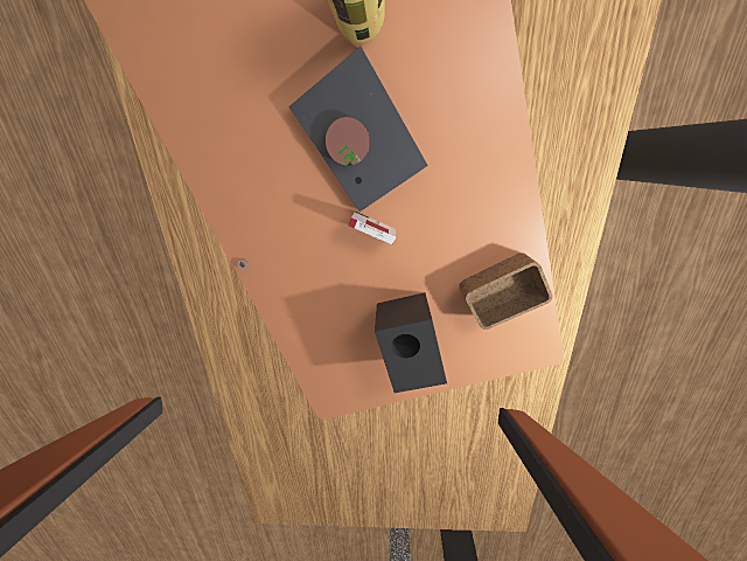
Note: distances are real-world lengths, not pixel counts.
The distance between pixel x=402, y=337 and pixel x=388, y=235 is 14.5 centimeters.
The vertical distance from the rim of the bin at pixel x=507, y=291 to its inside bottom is 3.7 centimeters.
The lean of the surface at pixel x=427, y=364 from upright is 90 degrees.
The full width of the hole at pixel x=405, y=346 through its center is 3.7 centimeters.
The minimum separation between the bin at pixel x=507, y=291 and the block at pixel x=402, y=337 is 5.0 centimeters.
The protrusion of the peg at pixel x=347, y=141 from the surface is 1.2 centimeters.
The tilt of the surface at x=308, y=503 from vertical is 90 degrees.
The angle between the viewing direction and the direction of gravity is 23 degrees.
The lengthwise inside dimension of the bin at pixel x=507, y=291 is 9.3 centimeters.
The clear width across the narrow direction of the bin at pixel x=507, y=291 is 5.7 centimeters.
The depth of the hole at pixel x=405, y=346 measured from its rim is 2.9 centimeters.
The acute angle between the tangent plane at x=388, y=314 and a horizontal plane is 90 degrees.
